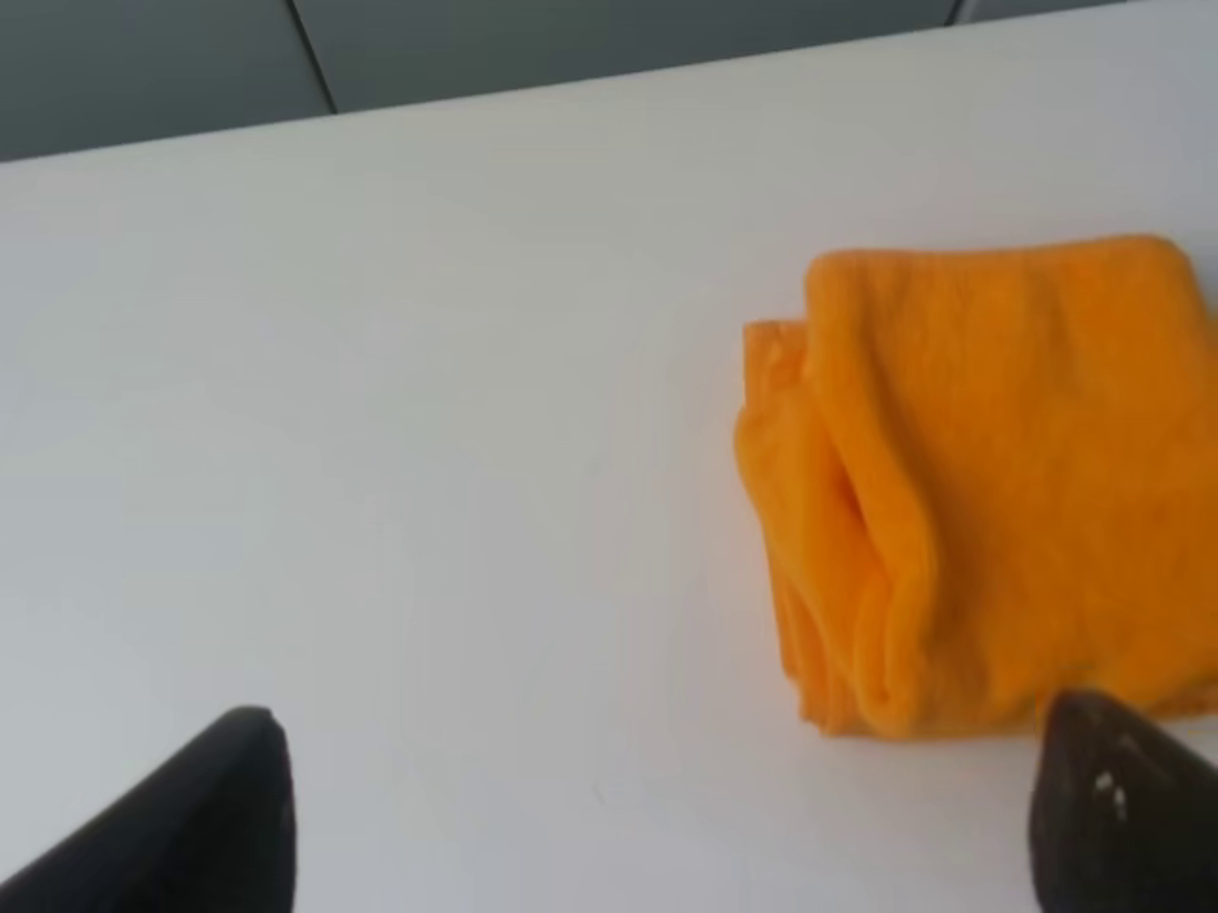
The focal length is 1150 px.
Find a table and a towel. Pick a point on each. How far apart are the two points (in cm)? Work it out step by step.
Table: pixel (381, 419), depth ≈ 46.5 cm
Towel: pixel (990, 476), depth ≈ 40.2 cm
Difference in the image plane ≈ 22.4 cm
Depth difference = 46.5 - 40.2 = 6.3 cm
Distance = sqrt(difference in the image plane^2 + depth difference^2) = sqrt(22.4^2 + 6.3^2) = 23.3 cm
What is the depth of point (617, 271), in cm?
48.6
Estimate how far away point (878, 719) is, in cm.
37.4
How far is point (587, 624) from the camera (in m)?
0.440
